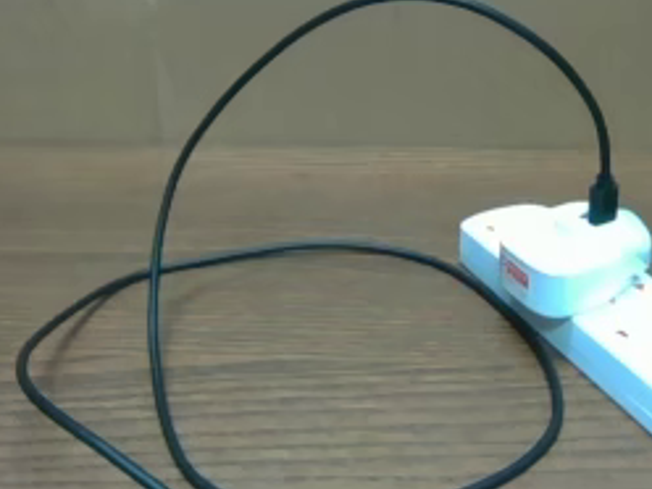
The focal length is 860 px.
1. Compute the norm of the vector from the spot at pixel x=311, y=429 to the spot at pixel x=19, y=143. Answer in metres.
0.393m
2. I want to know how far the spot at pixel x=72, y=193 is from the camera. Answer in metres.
The spot at pixel x=72, y=193 sits about 0.574m away.
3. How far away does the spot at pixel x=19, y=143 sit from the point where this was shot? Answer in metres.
Somewhere near 0.653m.
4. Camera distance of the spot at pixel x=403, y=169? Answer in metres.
It's 0.593m away.
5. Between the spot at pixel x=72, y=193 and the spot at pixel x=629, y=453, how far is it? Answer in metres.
approx 0.387m
